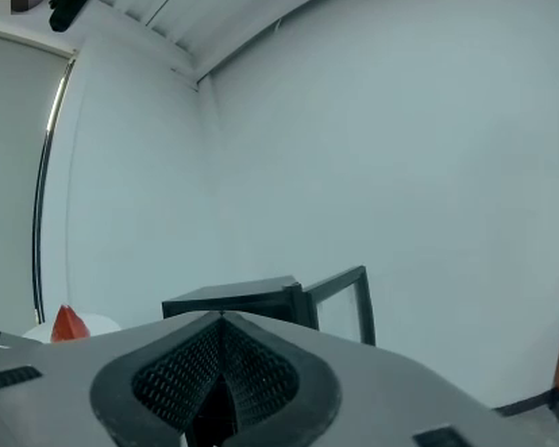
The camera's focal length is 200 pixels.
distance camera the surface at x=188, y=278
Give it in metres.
1.010 metres from the camera.
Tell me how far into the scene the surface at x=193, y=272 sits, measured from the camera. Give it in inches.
The surface at x=193, y=272 sits about 41.4 inches away.
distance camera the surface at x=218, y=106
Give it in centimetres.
Roughly 139.7 centimetres.
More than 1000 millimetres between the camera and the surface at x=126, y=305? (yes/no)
no
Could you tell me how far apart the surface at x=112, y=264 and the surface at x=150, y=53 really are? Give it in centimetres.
About 154.0 centimetres.
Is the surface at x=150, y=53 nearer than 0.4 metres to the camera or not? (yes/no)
no
